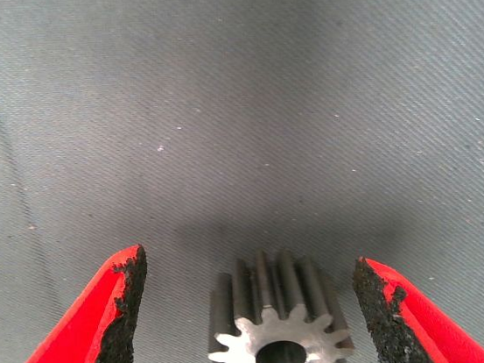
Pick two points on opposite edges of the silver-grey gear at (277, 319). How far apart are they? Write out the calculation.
Actual size ≈ 3.7 cm
Edge pixels: (211, 319), (344, 319)
Size in the image = 344 − 211 = 133 px
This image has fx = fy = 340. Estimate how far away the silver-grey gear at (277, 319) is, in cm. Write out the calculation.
Depth = focal length × actual size ÷ size in the image = 340 × 3.7 ÷ 133 = 9.5 cm
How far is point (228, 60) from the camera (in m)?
0.085
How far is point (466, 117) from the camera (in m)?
0.092
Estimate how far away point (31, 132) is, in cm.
9.2
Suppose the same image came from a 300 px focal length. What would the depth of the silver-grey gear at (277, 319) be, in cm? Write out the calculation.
Depth = focal length × actual size ÷ size in the image = 300 × 3.7 ÷ 133 = 8.3 cm
